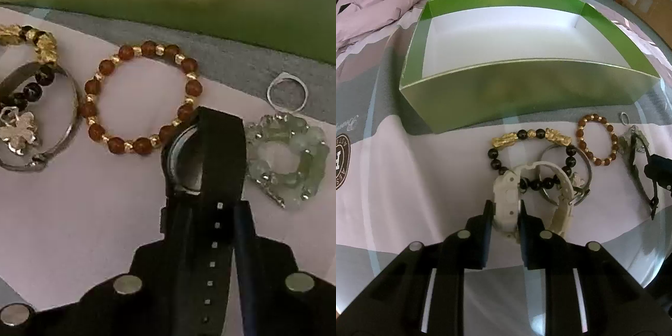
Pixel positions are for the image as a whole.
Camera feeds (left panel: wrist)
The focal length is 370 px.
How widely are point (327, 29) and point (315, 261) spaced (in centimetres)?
9.7

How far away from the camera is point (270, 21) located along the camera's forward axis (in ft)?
0.477

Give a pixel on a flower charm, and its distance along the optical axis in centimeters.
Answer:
(18, 136), 17.2 centimeters

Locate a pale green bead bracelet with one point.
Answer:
[289, 156]

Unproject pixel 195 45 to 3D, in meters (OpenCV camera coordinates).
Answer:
(0.013, -0.061, 0.175)

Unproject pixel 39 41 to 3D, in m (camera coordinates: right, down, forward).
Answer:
(-0.071, -0.066, 0.182)

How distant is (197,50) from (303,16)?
58 millimetres

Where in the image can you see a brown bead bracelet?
(140,97)

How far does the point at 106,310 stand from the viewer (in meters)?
0.073

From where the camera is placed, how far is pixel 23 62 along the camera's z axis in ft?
0.646

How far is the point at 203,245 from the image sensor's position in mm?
117

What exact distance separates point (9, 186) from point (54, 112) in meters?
0.044

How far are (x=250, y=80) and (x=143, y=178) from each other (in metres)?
0.067

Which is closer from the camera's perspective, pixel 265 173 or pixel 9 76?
pixel 265 173

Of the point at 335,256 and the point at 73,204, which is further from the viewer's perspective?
the point at 73,204

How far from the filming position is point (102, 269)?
0.153 metres

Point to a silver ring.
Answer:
(288, 90)

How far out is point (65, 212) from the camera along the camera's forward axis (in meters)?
0.164

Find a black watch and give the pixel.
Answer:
(211, 150)

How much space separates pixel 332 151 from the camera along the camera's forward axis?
146 mm

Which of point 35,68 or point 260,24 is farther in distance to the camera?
point 35,68

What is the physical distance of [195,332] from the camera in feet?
0.370
